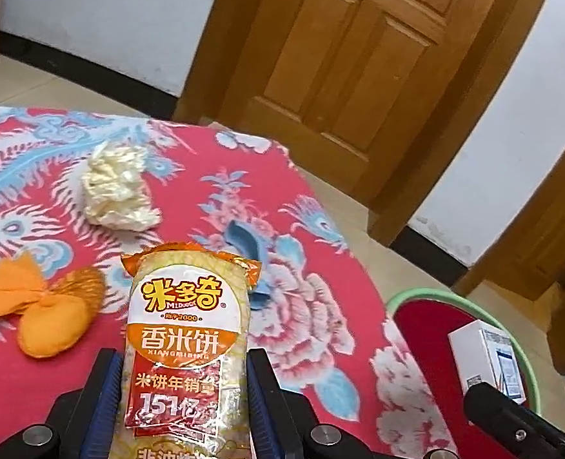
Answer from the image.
**Question:** Need to know the nearer one: point (66,28) or the rice-cracker packet seen at (179,383).
[1] the rice-cracker packet seen at (179,383) [2] point (66,28)
**Answer:** [1]

**Question:** What distance separates point (478,162) from the camera?
[1] 151.3 in [2] 51.5 in [3] 88.2 in [4] 259.3 in
**Answer:** [2]

**Question:** how far the rice-cracker packet seen at (179,383) from point (102,299)
[1] 4.2 in [2] 2.5 in [3] 7.0 in [4] 11.6 in
**Answer:** [1]

**Question:** How much farther off is point (461,122) than point (246,324)?
[1] 100.8 in [2] 152.4 in [3] 44.1 in [4] 66.7 in
**Answer:** [3]

